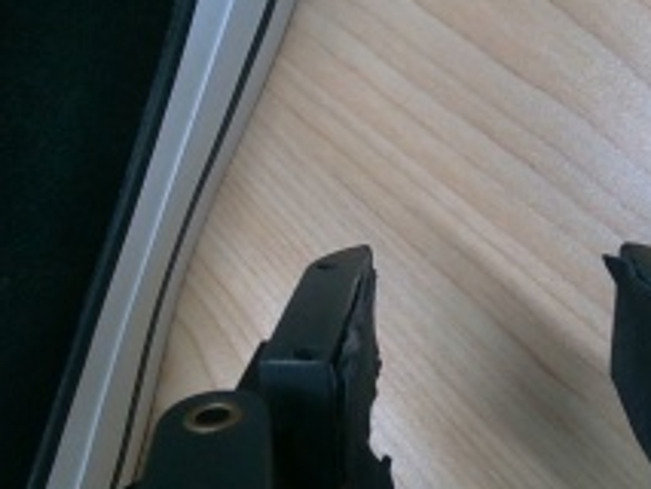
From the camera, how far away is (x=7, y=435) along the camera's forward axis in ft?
0.382

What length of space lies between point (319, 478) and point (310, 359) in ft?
0.045

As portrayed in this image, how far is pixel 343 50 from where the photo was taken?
15.5cm

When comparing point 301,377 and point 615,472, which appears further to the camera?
point 615,472

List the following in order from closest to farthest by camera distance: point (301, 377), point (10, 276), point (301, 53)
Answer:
point (301, 377), point (10, 276), point (301, 53)

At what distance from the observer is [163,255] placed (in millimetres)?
141

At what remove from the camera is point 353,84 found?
0.153m

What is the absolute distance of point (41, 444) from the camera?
0.396 feet

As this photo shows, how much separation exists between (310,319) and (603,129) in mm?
88

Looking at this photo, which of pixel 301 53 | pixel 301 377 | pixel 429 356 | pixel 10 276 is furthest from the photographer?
pixel 301 53

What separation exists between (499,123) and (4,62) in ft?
0.302

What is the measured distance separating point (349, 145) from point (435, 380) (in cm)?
5.5

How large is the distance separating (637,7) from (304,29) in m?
0.076

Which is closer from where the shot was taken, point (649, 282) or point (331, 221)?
point (649, 282)

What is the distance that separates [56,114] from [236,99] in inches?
1.55

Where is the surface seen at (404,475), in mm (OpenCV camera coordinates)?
(17, 47, 135)

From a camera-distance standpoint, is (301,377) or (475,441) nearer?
(301,377)

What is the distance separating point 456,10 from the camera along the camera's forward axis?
0.149 m

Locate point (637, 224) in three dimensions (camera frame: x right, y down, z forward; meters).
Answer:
(0.065, -0.004, 0.130)

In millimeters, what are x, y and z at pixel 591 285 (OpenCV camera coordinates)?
(55, 9, 130)

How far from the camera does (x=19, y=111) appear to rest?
11.8 centimetres

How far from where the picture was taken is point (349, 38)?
15.6 centimetres

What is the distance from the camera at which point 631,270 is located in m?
0.087
